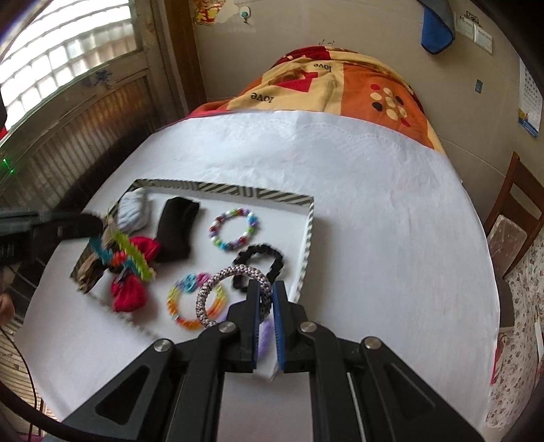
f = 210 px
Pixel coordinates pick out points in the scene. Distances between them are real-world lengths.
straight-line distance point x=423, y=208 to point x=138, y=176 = 0.587 m
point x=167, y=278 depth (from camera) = 0.252 m
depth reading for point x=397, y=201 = 0.301 m
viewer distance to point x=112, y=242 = 0.268 m
